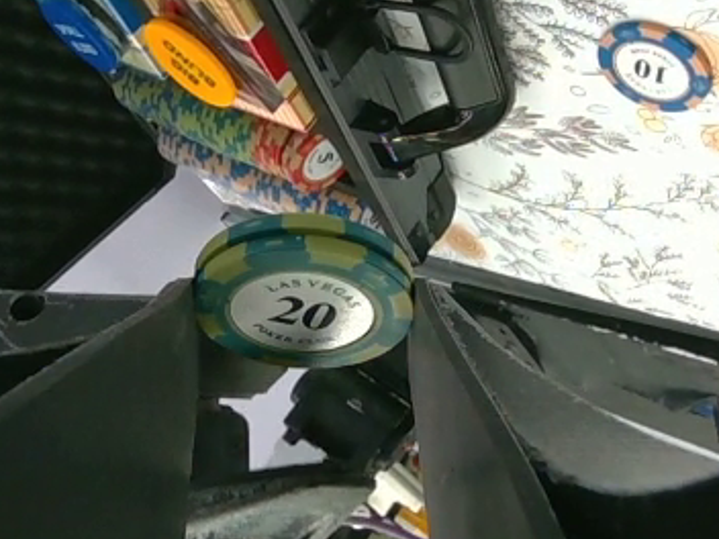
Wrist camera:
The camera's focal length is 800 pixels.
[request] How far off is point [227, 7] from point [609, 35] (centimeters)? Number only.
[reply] 14.0
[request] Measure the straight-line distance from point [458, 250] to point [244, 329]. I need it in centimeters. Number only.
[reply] 38.7
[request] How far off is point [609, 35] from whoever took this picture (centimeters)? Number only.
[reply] 27.7
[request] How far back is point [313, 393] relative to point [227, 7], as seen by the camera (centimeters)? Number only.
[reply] 28.9
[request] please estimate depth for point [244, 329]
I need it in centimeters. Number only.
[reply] 14.9
